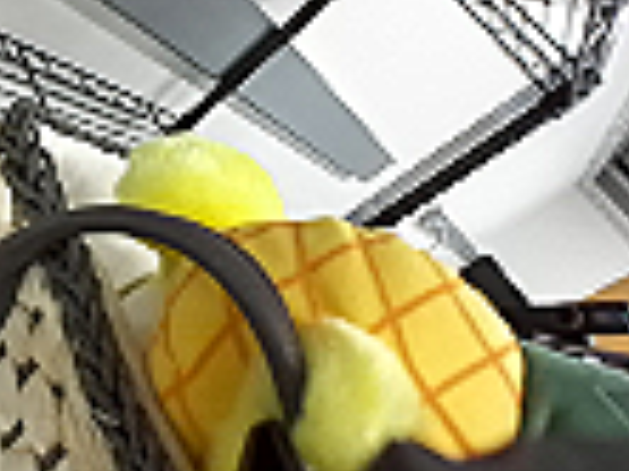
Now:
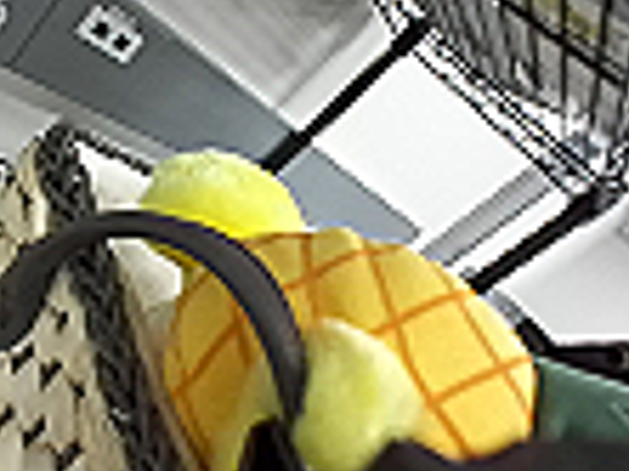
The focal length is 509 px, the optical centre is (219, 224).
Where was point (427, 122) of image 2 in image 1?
[410, 37]
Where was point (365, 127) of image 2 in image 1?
[347, 34]
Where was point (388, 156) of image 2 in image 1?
[367, 71]
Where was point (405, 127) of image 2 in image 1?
[387, 40]
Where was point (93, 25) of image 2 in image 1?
out of view
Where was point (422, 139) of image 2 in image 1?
[402, 56]
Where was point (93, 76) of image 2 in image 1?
out of view
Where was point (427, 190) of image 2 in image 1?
[403, 115]
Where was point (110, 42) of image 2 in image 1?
out of view
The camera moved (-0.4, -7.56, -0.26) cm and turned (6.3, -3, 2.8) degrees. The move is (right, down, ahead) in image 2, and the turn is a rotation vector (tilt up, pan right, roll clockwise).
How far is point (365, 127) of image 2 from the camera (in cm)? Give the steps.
Same point in image 1: (347, 34)
Lens distortion: small
Without the rotation = (347, 34) rotated by (-6.3, 3, -2.8) degrees = (363, 87)
Parallax in y = 87 - 127 = -40 px
Pixels from centre = 87 - 224 = -137 px
Depth = (focal length * move down - pixels from centre * move ahead) / parallax = (509 * (-7.56) - (-137) * (-0.26)) / (-40) = (-3848.04 - 35.62) / (-40) = -3883.66 / (-40) = 97.1 cm
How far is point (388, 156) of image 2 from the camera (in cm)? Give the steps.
Same point in image 1: (367, 71)
Lens distortion: small
Without the rotation = (367, 71) rotated by (-6.3, 3, -2.8) degrees = (386, 121)
Parallax in y = 121 - 156 = -35 px
Pixels from centre = 121 - 224 = -103 px
Depth = (focal length * move down - pixels from centre * move ahead) / parallax = (509 * (-7.56) - (-103) * (-0.26)) / (-35) = (-3848.04 - 26.78) / (-35) = -3874.82 / (-35) = 110.7 cm
